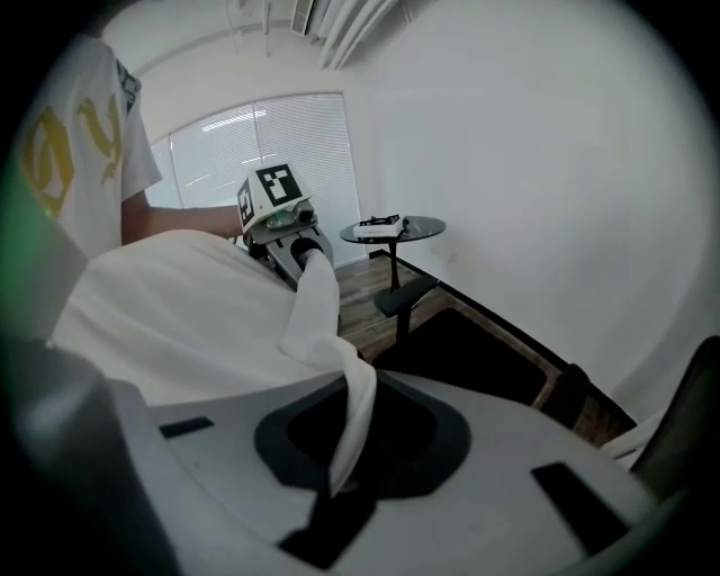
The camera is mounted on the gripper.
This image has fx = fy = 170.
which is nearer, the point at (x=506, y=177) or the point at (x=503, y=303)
The point at (x=506, y=177).
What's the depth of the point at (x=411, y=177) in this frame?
About 150.4 cm.
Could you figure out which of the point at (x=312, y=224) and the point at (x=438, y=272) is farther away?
The point at (x=438, y=272).
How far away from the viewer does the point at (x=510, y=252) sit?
About 93.3 cm.
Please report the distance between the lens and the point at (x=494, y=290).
About 113.3 cm.
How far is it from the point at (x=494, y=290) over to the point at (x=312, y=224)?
About 141.5 cm.
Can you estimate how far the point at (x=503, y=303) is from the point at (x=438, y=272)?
About 70.2 cm.
